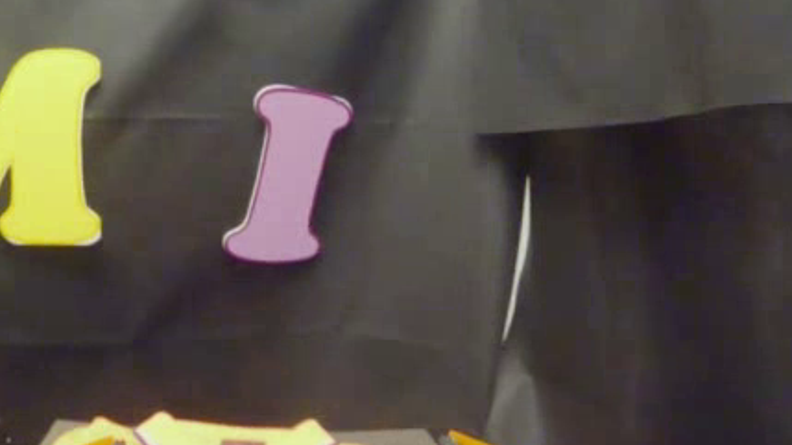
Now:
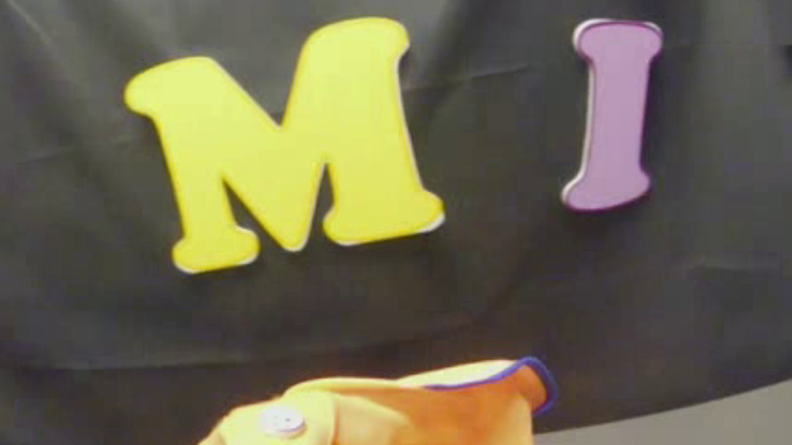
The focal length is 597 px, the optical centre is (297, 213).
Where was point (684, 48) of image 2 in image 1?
[380, 126]
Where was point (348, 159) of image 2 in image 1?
[27, 168]
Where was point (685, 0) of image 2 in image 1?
[393, 81]
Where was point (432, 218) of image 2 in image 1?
[90, 235]
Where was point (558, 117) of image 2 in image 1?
[234, 168]
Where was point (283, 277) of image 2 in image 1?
out of view
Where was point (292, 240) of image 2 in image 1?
out of view
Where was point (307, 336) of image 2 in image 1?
out of view
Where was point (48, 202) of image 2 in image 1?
out of view
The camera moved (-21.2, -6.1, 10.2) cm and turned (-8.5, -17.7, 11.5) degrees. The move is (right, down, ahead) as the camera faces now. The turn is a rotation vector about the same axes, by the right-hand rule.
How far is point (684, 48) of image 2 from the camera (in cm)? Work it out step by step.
Match in image 1: (380, 126)
Lens distortion: too large to triangulate
Depth ≈ 65.5 cm
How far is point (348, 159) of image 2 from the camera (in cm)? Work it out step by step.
Match in image 1: (27, 168)
Lens distortion: too large to triangulate
Depth ≈ 72.6 cm
